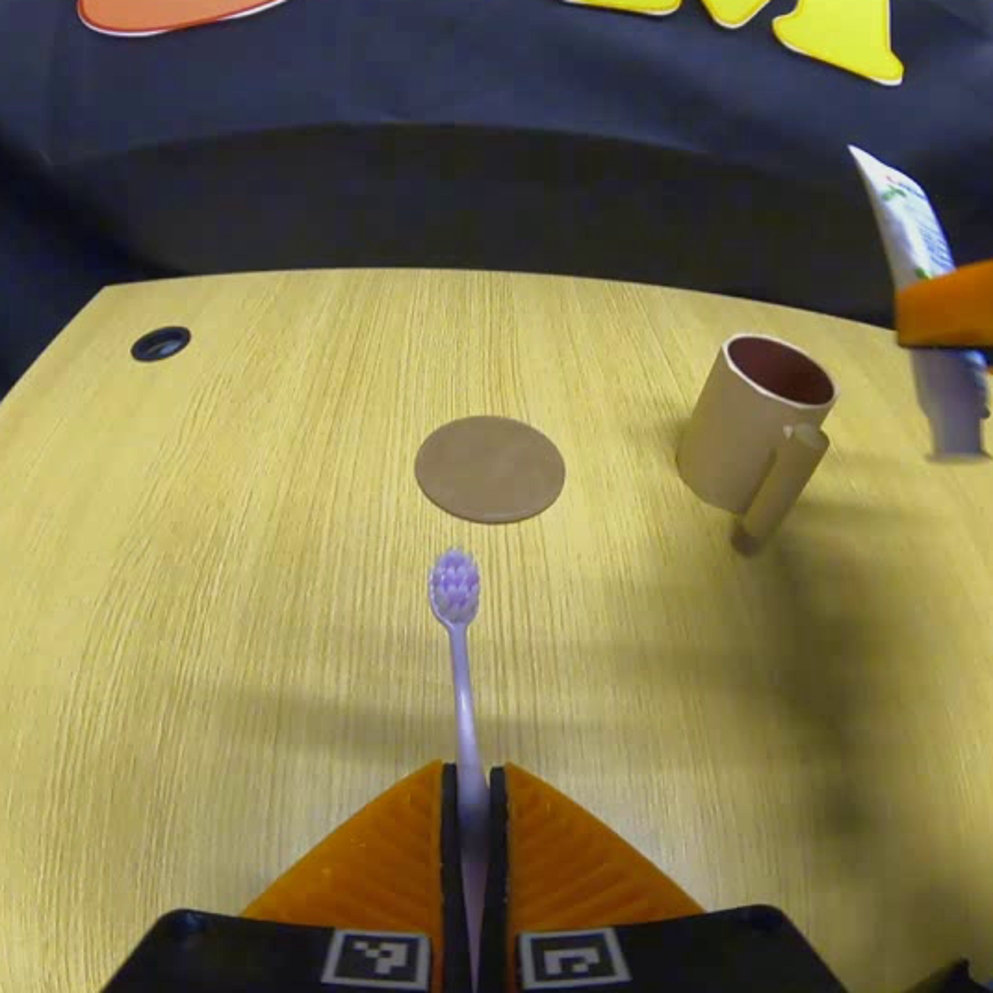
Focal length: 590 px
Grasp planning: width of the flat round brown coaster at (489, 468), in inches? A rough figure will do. 4 in
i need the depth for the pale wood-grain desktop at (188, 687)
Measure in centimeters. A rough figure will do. 25 cm
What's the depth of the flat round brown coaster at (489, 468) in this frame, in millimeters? 354 mm
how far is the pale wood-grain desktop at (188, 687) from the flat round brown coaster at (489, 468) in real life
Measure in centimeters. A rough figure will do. 22 cm
